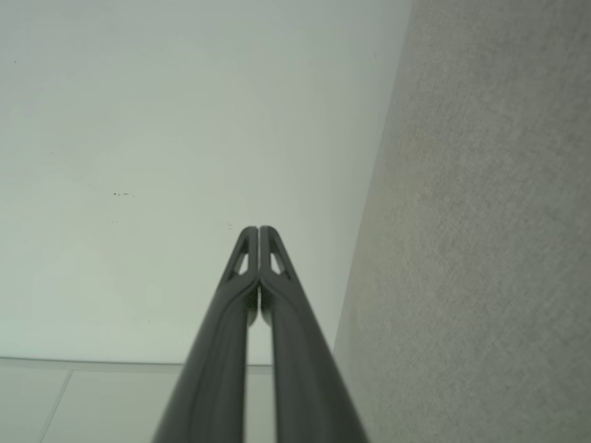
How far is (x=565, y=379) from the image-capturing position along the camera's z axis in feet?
0.479

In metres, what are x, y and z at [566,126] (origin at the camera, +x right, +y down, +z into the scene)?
(0.120, -0.042, 0.142)

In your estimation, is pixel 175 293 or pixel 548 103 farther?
pixel 175 293

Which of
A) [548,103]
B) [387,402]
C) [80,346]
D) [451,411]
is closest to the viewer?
[548,103]

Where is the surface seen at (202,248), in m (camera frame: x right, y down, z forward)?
(-0.206, 0.059, 0.643)

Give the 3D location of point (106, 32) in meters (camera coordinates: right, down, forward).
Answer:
(-0.303, -0.306, 0.435)

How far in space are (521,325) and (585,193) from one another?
2.87 inches

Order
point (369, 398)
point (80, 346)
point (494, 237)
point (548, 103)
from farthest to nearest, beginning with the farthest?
point (80, 346) > point (369, 398) > point (494, 237) > point (548, 103)

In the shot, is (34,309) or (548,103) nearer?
(548,103)

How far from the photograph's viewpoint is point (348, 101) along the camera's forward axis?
21.37 inches

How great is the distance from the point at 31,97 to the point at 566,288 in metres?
0.700

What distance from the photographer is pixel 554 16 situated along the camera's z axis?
14.5 cm

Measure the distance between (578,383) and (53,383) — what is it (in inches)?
40.79

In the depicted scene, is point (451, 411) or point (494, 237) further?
point (451, 411)

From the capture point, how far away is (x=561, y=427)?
14.7 centimetres

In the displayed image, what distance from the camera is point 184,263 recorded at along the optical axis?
65.7cm

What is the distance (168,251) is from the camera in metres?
0.637

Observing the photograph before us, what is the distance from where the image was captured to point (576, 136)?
13.9 centimetres

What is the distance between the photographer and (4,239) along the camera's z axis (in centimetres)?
56.3

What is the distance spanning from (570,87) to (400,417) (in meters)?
0.287

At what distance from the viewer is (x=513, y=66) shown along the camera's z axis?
0.550 ft

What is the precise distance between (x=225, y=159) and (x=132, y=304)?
451mm

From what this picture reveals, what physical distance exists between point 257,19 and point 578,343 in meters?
0.539
